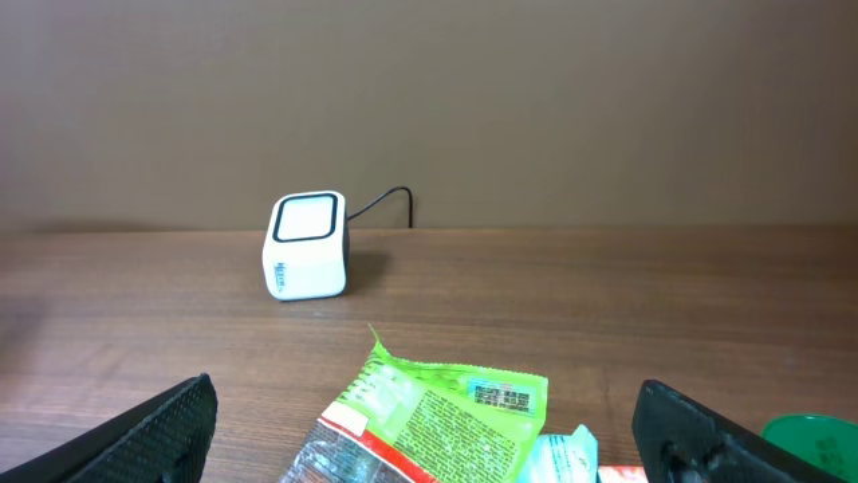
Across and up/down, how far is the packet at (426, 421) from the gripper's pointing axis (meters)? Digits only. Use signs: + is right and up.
0.001, -0.126
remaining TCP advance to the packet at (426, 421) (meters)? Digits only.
0.110
